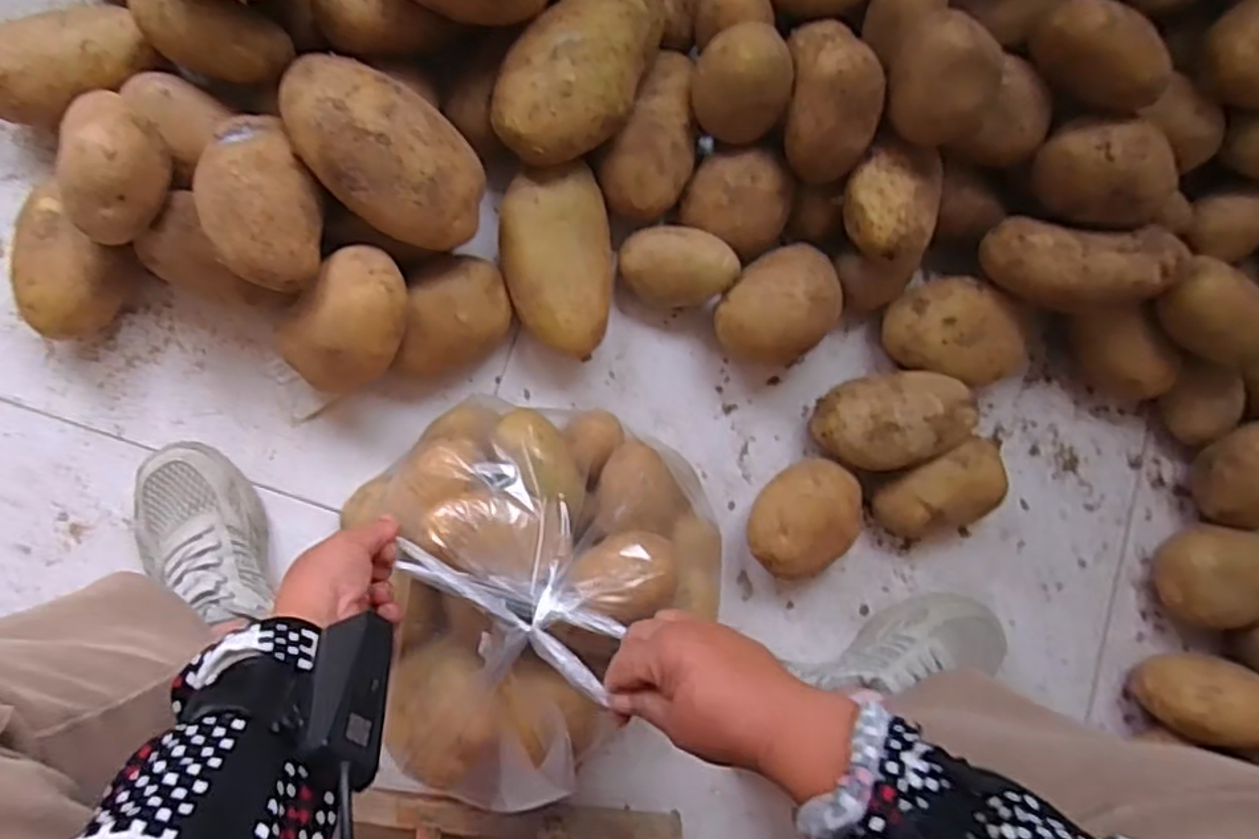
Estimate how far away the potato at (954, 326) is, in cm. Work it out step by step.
Opposite edges: (880, 332), (1025, 332)
Real size ≈ 13.3 cm
Size in the image = 1025 - 880 = 145 px
Focal length ≈ 750 px
Depth = focal length · real size / size in the image = 750 · 13.3 / 145 = 68.8 cm
